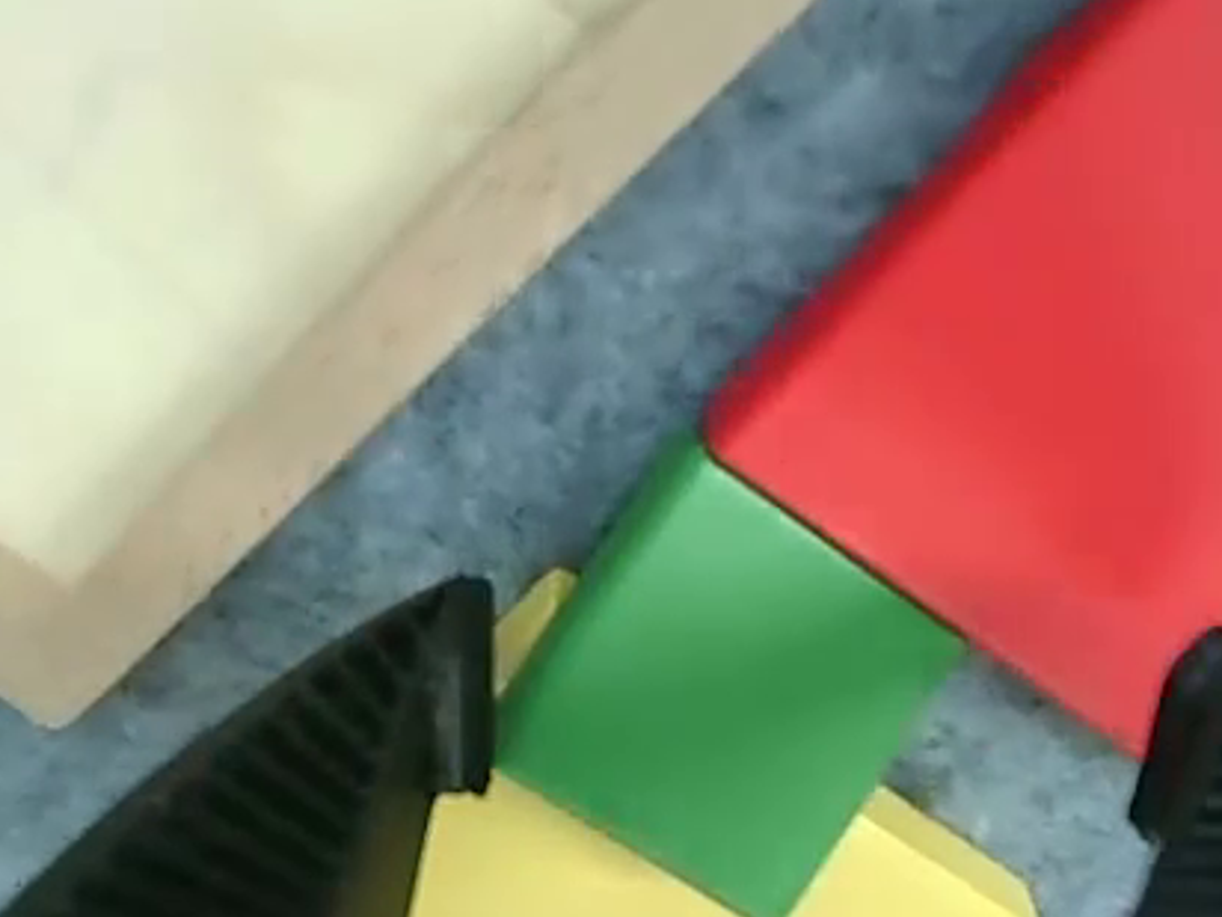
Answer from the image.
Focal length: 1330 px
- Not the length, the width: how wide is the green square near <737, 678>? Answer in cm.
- 3.4 centimeters
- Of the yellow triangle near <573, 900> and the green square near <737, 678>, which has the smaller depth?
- the green square
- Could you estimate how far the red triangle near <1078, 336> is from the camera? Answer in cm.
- 11.1 centimeters
